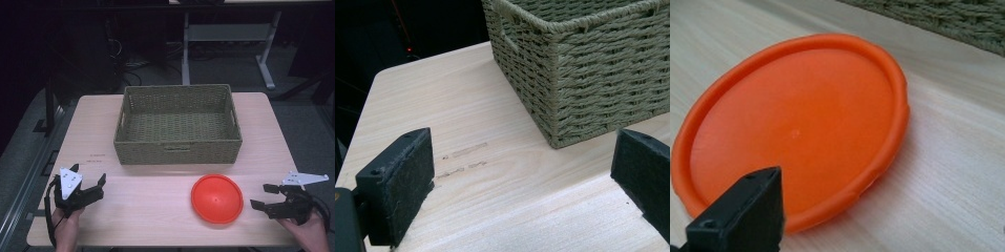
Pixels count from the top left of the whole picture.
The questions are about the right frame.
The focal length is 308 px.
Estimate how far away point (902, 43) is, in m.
0.23
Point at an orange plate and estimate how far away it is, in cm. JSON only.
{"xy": [792, 125], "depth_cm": 20.2}
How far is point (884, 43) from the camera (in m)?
0.23
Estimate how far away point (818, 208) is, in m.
0.14
